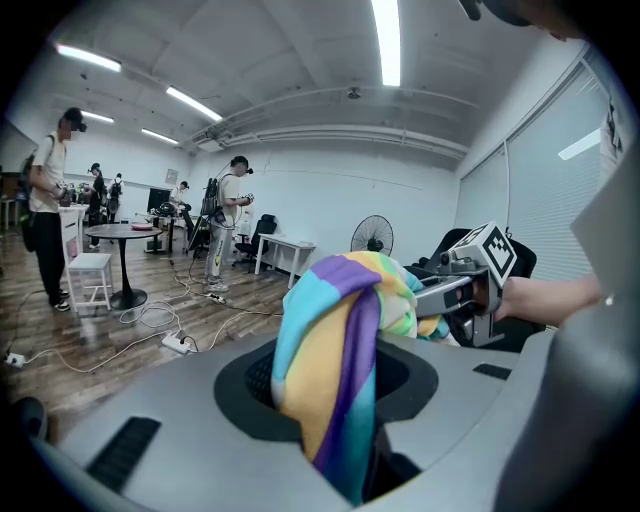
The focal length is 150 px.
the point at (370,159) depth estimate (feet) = 7.7
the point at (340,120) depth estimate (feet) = 7.3
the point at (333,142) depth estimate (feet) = 8.3
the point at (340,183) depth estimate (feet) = 8.3
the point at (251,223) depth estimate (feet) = 10.5
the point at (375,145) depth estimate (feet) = 7.5
